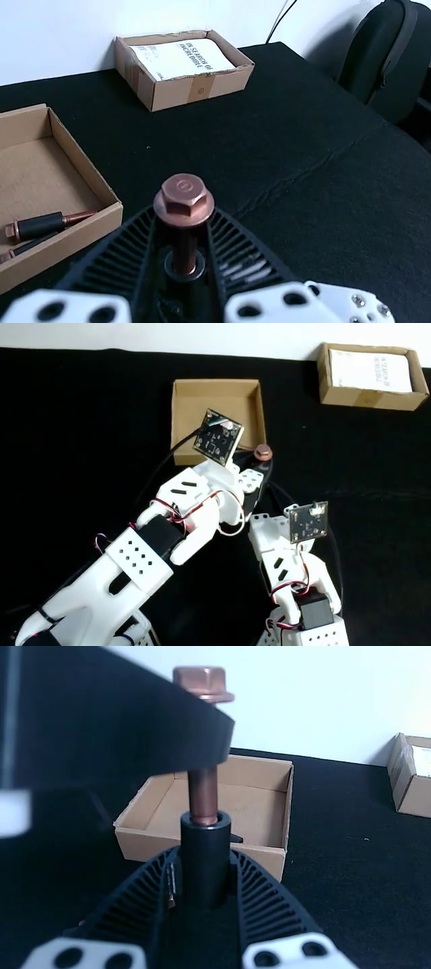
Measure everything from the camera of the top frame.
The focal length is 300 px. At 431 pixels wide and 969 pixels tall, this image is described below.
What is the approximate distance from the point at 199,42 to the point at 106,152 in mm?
257

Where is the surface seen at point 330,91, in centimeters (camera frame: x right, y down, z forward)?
(22.3, -13.7, 59.5)

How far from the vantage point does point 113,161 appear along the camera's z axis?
352mm

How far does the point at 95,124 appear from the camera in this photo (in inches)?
15.11

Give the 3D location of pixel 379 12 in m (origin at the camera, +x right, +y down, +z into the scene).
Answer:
(0.377, -0.344, 0.703)

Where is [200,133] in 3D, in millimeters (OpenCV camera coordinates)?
(-22, -39, 420)

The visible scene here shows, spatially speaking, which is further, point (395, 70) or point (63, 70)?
point (395, 70)

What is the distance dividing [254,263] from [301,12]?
0.701 m

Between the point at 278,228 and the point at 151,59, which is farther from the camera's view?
the point at 151,59

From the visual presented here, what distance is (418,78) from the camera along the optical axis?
3.080ft

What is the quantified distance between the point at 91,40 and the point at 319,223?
14.81 inches

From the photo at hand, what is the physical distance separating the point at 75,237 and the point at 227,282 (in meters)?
0.210

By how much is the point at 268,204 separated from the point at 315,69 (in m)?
0.403

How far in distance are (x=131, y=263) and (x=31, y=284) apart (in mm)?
212

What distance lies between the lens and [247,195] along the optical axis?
1.196ft

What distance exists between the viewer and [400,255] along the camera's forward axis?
0.358 m

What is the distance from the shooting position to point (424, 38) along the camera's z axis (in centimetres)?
84.1

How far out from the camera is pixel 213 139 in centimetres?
41.8

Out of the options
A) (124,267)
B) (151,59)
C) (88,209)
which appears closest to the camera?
(124,267)

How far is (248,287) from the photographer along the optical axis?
0.261 ft

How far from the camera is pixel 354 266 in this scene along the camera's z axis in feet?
1.088

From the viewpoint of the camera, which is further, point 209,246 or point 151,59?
point 151,59

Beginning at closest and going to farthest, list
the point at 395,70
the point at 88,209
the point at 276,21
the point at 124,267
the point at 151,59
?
the point at 124,267 → the point at 88,209 → the point at 151,59 → the point at 276,21 → the point at 395,70
